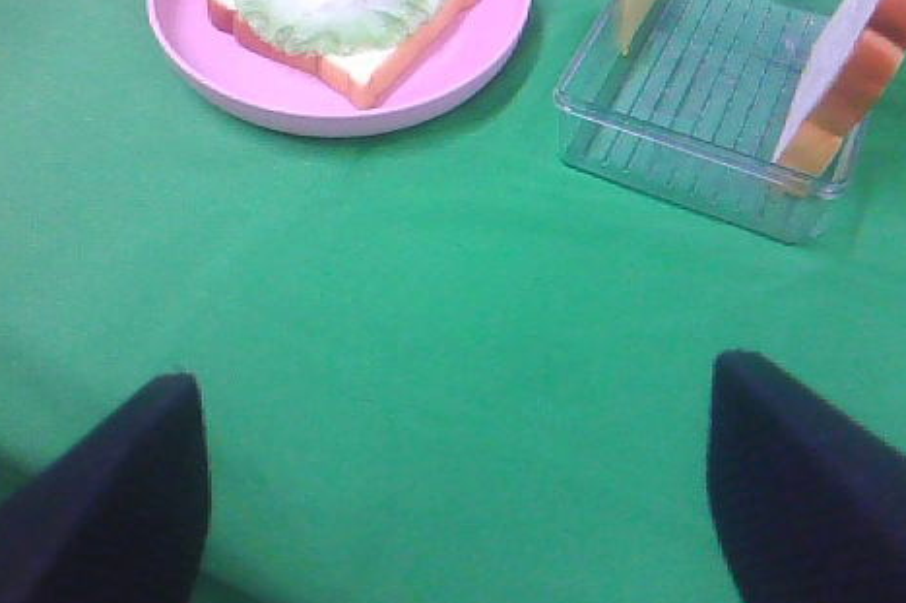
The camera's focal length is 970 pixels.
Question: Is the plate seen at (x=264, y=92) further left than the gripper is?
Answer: Yes.

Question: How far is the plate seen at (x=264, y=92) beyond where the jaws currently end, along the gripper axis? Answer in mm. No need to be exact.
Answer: 382

